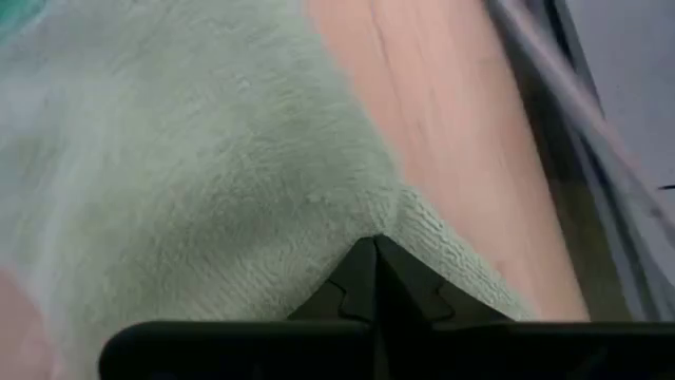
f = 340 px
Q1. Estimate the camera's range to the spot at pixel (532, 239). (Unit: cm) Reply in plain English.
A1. The spot at pixel (532, 239) is at a depth of 15.4cm.

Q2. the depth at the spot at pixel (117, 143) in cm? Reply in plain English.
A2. The spot at pixel (117, 143) is at a depth of 10.7cm.

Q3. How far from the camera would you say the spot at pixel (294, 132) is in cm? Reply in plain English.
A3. Looking through the camera, the spot at pixel (294, 132) is about 11.6cm away.

